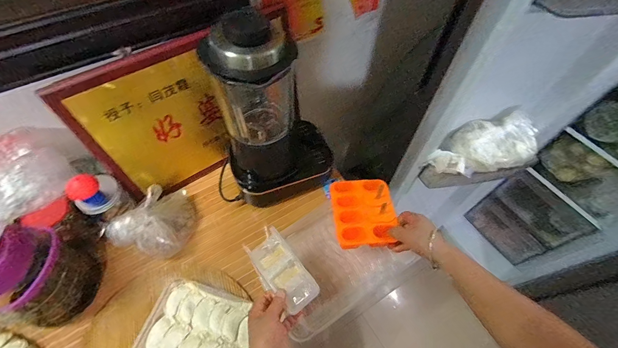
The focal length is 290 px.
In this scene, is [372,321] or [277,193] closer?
[277,193]

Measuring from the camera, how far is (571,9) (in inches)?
16.47

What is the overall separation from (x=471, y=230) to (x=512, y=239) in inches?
6.55

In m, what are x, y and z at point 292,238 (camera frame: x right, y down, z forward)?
(-0.039, 0.153, 0.695)

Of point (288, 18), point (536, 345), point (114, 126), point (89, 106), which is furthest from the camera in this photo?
point (288, 18)

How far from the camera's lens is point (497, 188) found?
113.5 centimetres

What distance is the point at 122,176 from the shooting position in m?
0.665

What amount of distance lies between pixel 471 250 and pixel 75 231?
1506mm

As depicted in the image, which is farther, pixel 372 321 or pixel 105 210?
pixel 372 321

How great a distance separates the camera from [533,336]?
0.394 m

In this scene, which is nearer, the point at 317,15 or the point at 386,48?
the point at 317,15

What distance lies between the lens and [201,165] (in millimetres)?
787

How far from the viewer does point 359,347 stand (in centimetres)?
120.7

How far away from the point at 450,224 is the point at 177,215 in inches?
48.58

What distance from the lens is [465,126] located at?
718 mm

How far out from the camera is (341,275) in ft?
2.129

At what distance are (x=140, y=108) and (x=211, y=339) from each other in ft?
1.581

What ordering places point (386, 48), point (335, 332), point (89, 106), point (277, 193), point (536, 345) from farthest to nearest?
point (335, 332) > point (386, 48) > point (277, 193) > point (89, 106) > point (536, 345)

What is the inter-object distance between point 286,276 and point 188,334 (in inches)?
9.83

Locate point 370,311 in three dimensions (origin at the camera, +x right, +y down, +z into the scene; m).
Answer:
(0.271, 0.603, 1.287)

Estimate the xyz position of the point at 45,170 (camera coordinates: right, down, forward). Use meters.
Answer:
(-0.492, -0.006, 0.545)

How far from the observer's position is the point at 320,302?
627 mm

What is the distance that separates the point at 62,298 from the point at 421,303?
125.1 centimetres
